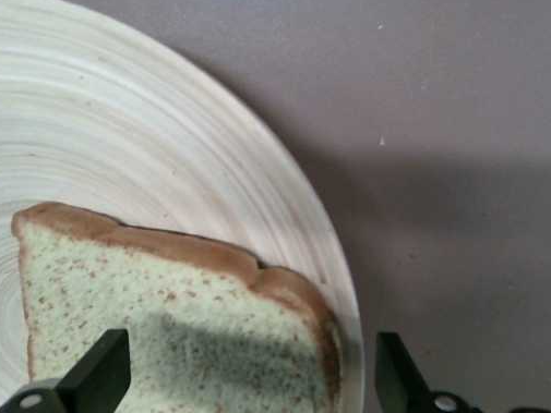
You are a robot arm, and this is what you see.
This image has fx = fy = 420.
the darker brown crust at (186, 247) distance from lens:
16.4 cm
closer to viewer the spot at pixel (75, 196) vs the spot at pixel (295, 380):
the spot at pixel (295, 380)
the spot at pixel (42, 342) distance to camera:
19.0 cm
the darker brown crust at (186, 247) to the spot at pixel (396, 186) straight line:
9.3 cm
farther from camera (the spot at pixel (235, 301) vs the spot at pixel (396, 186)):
the spot at pixel (396, 186)
